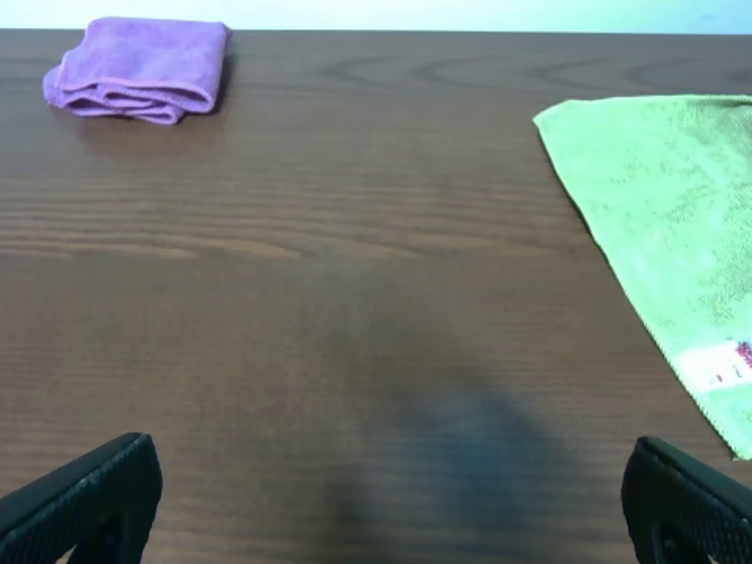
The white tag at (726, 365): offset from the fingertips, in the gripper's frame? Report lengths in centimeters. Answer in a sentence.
In the gripper's frame, the offset from the fingertips to the white tag at (726, 365) is 17.6cm to the right, 8.1cm down and 14.6cm forward.
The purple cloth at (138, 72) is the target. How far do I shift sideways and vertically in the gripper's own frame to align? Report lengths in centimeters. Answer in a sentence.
To center the purple cloth at (138, 72) on the tool axis, the gripper moves 19.9cm to the left and 4.6cm up.
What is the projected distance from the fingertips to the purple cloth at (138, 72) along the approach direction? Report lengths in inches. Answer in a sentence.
The along-axis distance from the fingertips to the purple cloth at (138, 72) works out to 14.3in.
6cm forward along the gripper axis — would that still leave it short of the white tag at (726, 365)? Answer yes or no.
Yes.
